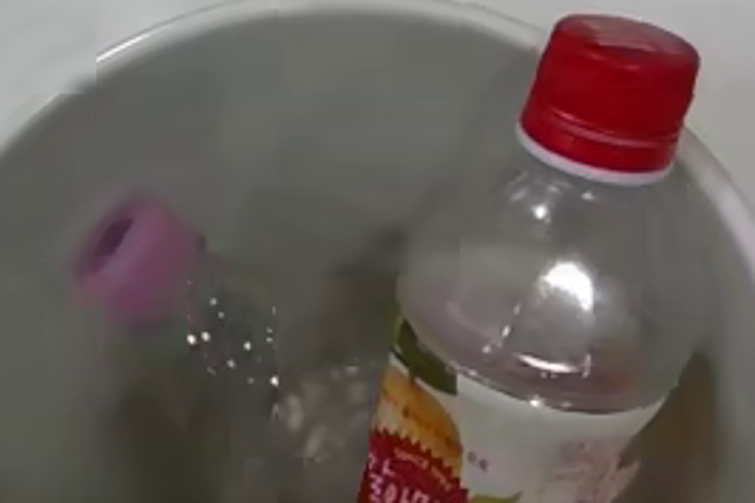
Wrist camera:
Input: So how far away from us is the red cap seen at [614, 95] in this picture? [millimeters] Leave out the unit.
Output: 220
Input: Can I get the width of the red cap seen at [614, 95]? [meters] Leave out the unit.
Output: 0.030
